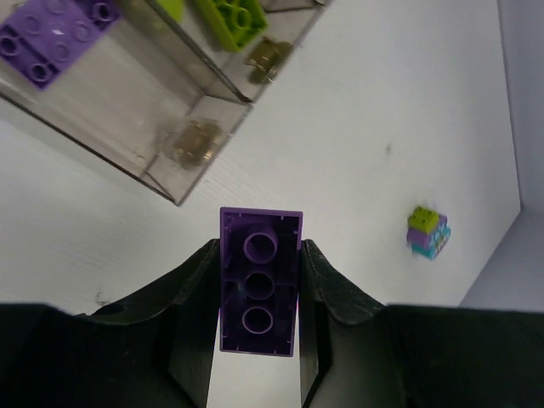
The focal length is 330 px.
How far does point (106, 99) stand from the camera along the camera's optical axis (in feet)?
0.709

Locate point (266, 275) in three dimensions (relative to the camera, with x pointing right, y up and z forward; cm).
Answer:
(-0.1, -2.7, 13.5)

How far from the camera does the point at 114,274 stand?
26.4 centimetres

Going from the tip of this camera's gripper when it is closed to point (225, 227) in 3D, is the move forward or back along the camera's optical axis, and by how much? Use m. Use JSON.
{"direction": "back", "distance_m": 0.019}

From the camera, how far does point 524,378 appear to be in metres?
0.030

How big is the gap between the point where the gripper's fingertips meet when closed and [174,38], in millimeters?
129

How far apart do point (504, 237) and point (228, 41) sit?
0.949 metres

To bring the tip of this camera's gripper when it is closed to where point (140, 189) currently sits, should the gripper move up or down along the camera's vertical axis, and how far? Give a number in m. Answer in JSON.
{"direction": "up", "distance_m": 0.032}

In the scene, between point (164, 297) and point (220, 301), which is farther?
point (220, 301)

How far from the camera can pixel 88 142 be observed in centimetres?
21.9

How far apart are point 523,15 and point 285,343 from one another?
0.593 meters

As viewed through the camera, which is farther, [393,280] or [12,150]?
[393,280]

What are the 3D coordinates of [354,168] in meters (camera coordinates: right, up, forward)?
(0.102, 0.048, 0.391)

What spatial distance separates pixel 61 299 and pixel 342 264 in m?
0.324

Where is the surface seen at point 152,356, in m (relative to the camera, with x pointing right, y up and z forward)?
(-0.022, -0.028, 0.062)

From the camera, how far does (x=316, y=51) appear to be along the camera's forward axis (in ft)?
0.984

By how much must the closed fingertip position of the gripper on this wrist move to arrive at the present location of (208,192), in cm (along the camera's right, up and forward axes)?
(-4.6, 3.1, 13.8)

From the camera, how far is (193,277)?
0.099 metres

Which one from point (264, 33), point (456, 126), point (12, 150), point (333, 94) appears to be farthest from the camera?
point (456, 126)

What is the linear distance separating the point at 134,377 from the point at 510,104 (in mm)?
753

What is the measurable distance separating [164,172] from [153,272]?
10.2 cm

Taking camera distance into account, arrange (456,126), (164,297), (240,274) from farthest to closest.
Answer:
(456,126)
(240,274)
(164,297)

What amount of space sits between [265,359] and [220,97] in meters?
0.336

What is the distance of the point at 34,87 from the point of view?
0.191 m

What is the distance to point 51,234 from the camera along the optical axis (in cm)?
22.6

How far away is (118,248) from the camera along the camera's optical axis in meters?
0.258

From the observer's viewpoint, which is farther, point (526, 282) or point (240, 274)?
point (526, 282)
